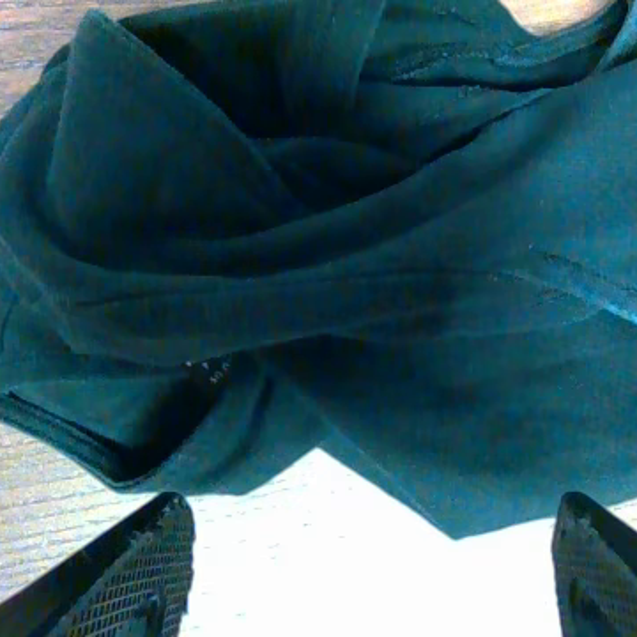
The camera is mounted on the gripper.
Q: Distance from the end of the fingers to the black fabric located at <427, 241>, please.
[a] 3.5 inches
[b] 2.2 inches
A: [a] 3.5 inches
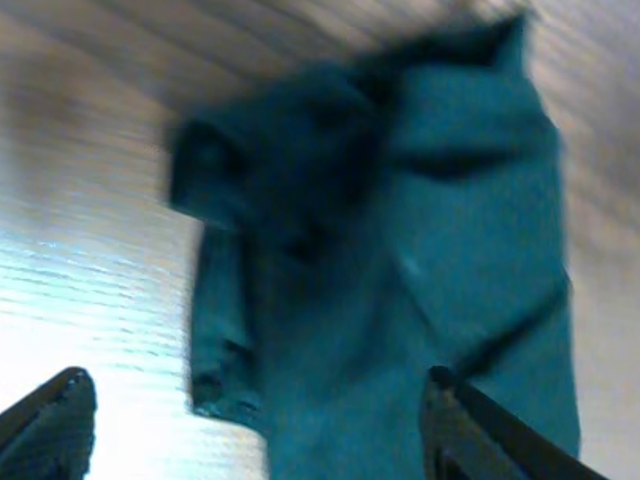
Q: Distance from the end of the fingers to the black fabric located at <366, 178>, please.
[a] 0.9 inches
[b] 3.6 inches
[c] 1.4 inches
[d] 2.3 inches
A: [b] 3.6 inches
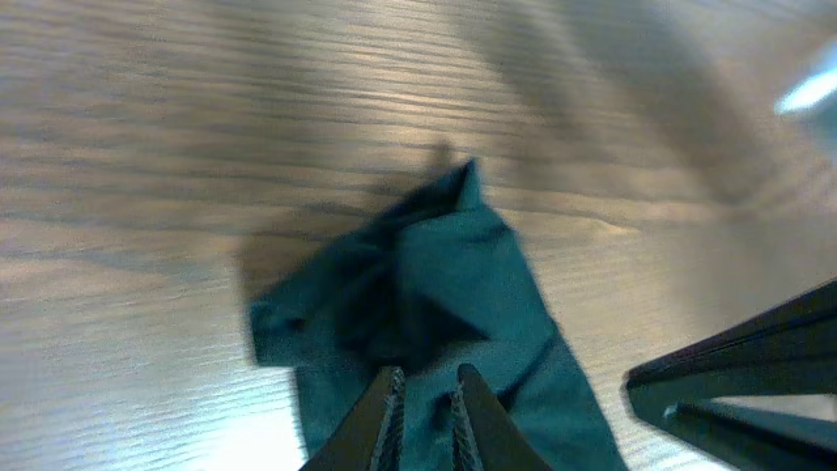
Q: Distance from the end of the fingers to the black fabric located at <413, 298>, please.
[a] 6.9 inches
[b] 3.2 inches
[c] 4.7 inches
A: [c] 4.7 inches
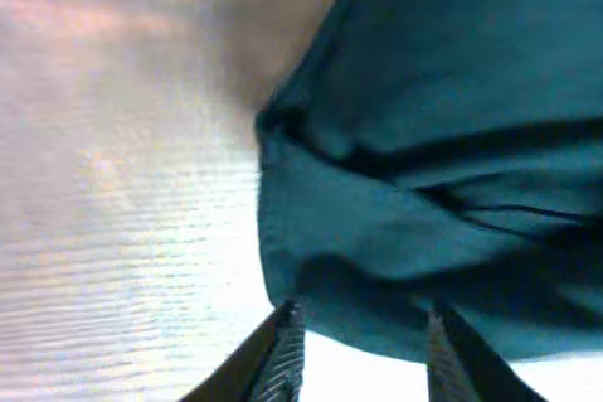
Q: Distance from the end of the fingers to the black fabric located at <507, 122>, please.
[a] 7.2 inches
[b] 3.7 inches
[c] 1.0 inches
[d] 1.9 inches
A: [b] 3.7 inches
